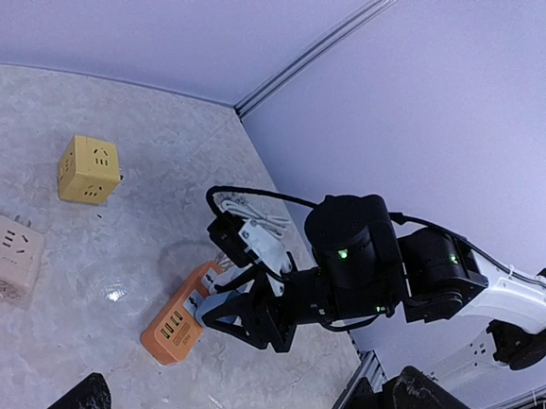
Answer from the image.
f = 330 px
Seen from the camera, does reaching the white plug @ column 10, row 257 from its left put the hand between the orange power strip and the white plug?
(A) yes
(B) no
(B) no
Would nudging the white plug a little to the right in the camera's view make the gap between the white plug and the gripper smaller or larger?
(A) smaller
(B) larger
(A) smaller
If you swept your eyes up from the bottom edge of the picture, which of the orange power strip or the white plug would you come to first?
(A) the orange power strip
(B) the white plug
(A) the orange power strip
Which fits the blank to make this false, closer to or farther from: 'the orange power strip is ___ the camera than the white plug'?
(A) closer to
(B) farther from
(A) closer to
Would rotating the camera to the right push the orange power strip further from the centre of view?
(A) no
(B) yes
(B) yes
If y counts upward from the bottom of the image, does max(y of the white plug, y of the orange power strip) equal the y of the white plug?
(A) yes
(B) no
(A) yes
